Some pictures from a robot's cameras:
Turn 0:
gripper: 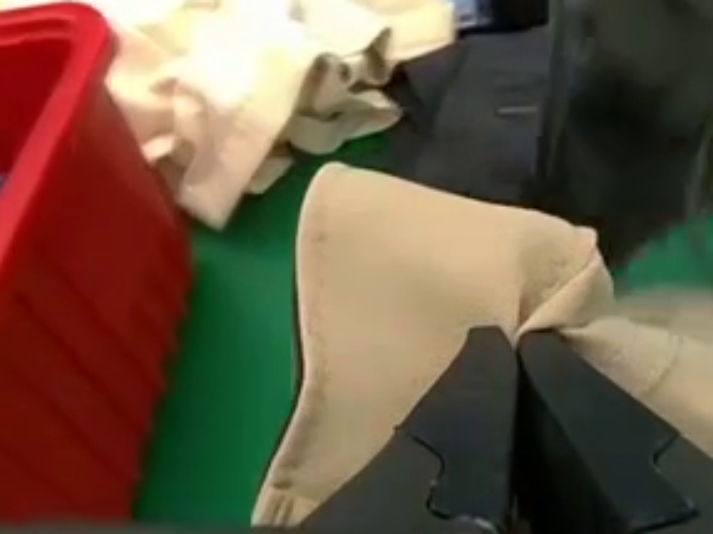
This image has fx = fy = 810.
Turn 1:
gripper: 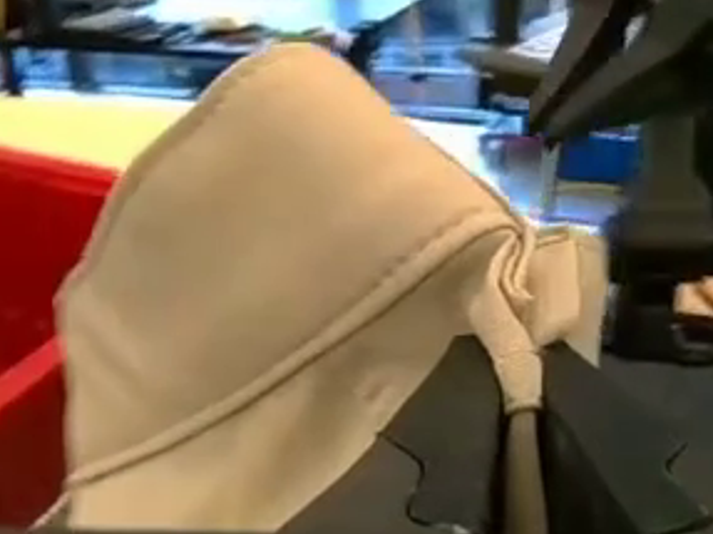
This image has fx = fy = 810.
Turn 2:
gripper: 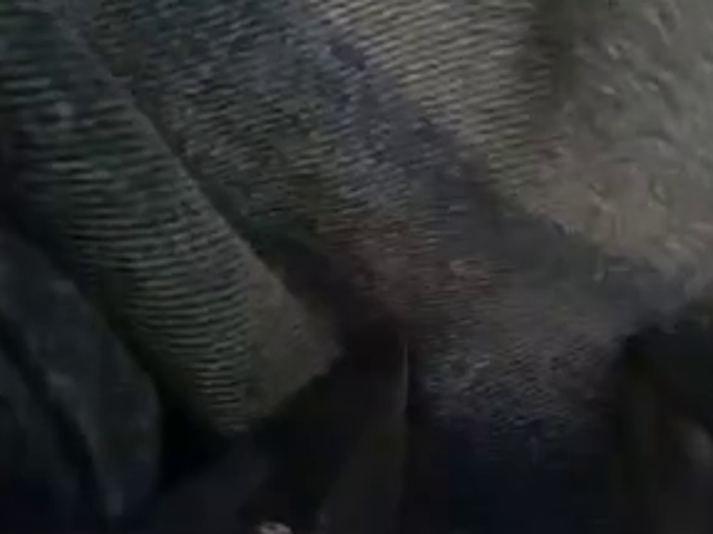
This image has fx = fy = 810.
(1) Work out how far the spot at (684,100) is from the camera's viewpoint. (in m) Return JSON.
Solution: {"answer_m": 0.090}
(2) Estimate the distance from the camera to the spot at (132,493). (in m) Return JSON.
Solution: {"answer_m": 0.091}
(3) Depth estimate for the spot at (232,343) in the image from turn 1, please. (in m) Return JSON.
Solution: {"answer_m": 0.135}
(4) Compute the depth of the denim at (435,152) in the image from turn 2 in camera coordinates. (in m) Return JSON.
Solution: {"answer_m": 0.092}
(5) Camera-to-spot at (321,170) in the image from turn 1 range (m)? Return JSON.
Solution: {"answer_m": 0.128}
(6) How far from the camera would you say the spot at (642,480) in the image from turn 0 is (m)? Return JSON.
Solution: {"answer_m": 0.065}
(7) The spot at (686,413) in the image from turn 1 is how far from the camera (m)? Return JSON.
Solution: {"answer_m": 0.595}
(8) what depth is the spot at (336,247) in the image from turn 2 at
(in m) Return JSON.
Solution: {"answer_m": 0.097}
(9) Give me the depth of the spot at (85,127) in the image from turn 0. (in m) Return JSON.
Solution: {"answer_m": 0.451}
